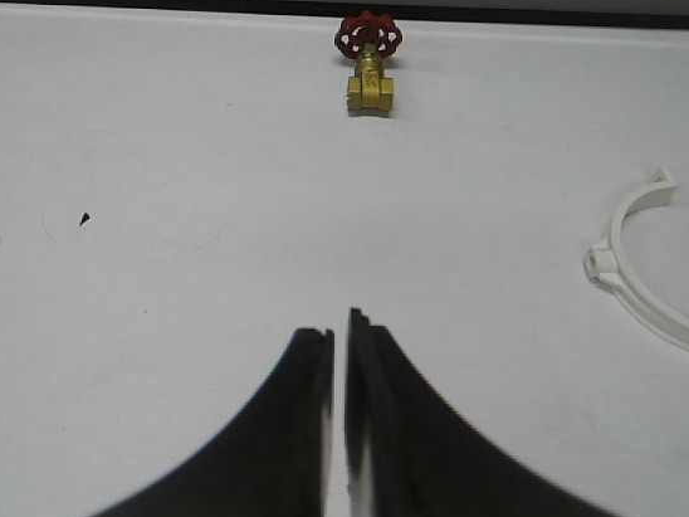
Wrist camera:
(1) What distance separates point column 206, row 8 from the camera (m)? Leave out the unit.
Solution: 0.531
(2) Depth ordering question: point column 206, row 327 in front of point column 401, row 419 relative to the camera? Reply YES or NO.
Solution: NO
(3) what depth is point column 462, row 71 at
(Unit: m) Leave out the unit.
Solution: 0.505
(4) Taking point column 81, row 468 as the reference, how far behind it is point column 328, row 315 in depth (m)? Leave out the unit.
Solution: 0.057
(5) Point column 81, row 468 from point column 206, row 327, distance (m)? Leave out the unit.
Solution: 0.093
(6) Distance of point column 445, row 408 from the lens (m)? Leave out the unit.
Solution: 0.087
